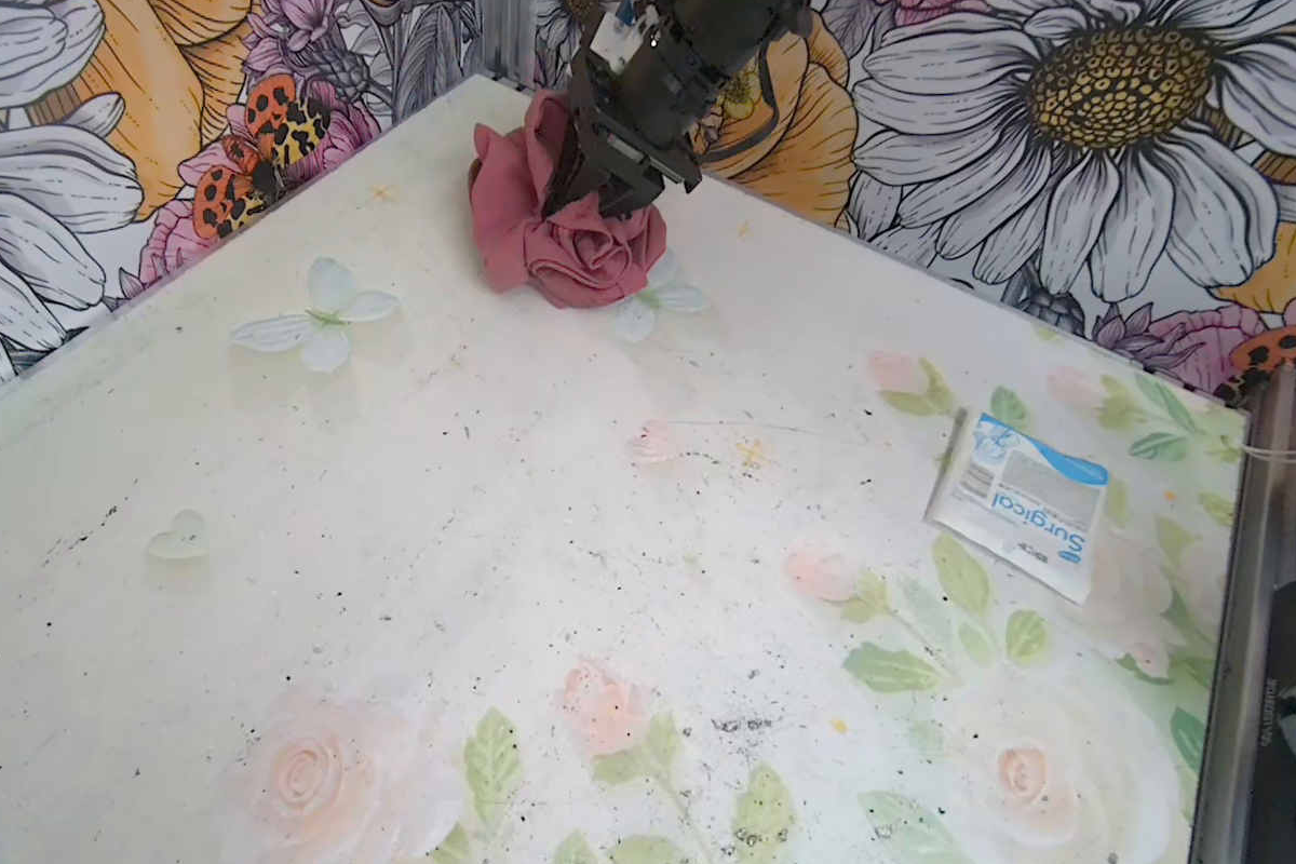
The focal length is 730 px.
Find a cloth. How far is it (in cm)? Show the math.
Pixel: (581, 257)
Endpoints: (475, 129), (617, 301)
Size in pixels = √((617 − 475)² + (301 − 129)²) = 223 px
Actual size ≈ 16.7 cm
Depth = focal length × actual size ÷ size in pixels = 730 × 16.7 ÷ 223 = 54.7 cm
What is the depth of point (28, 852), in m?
0.33
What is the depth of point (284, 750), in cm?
36.5
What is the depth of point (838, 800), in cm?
36.6
